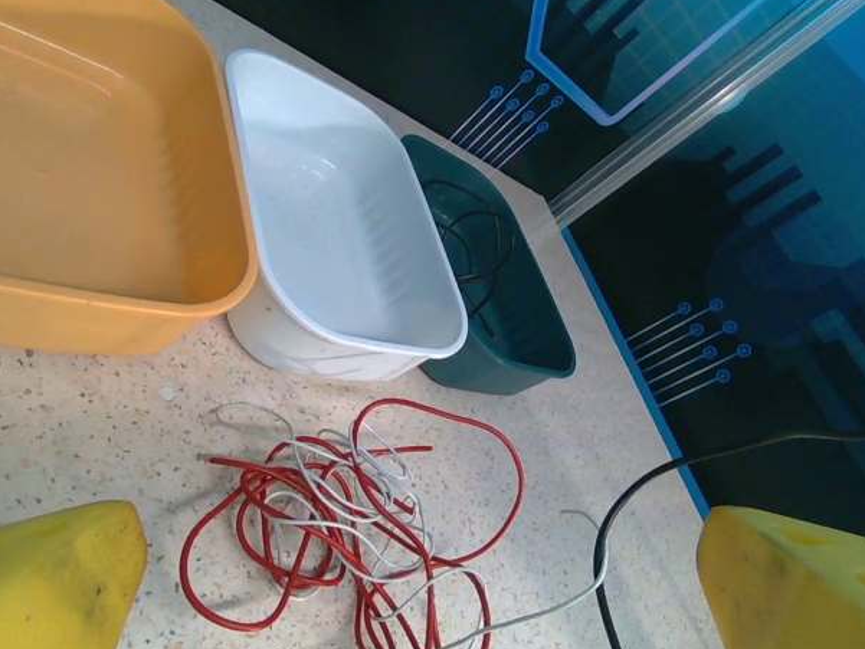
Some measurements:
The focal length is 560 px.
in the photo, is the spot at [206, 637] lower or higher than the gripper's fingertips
Lower
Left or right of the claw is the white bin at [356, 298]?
Left
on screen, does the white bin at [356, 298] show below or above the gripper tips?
Above
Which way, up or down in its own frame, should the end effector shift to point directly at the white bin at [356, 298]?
Down
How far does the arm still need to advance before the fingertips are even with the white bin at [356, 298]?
~324 millimeters
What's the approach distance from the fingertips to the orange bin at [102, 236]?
~224 millimeters
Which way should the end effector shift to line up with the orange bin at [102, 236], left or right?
Left
